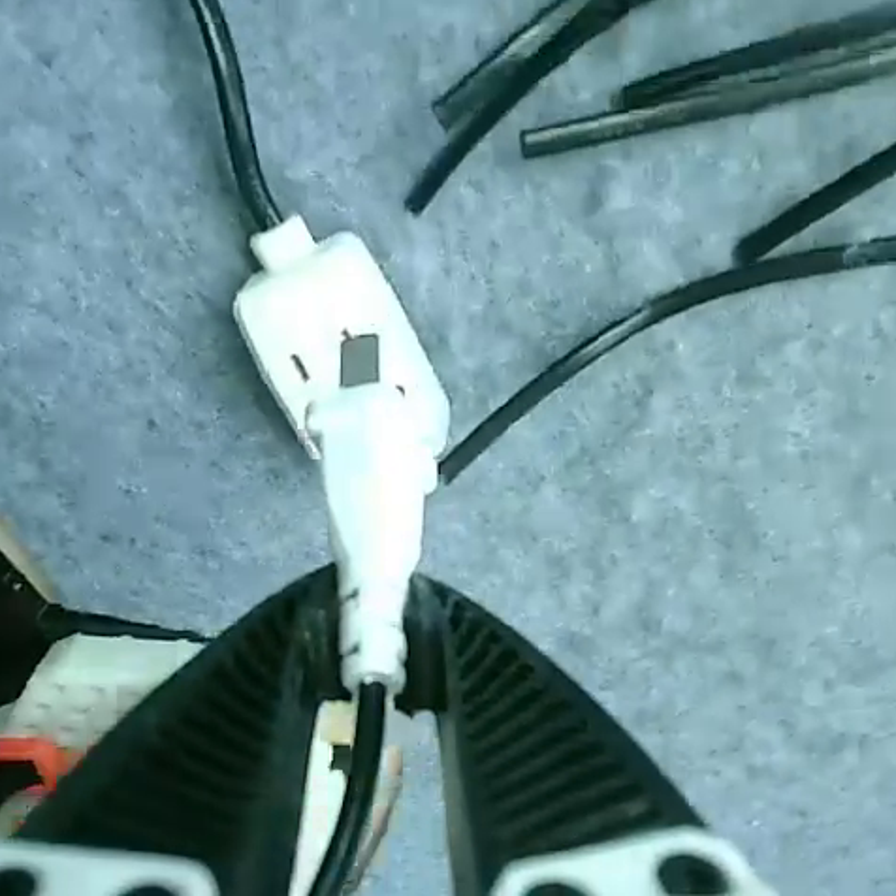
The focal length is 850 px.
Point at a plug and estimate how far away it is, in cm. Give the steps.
Pixel: (319, 294)
Edge pixels: (268, 384), (406, 315)
Span in the image = √((406 - 268)² + (384 - 315)²) = 154 px
Actual span ≈ 3.2 cm
Distance from the camera = focal length · actual span / span in the image = 850 · 3.2 / 154 = 17.7 cm
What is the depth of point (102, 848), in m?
0.077
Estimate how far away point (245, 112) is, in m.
0.162
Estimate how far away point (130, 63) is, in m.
0.165
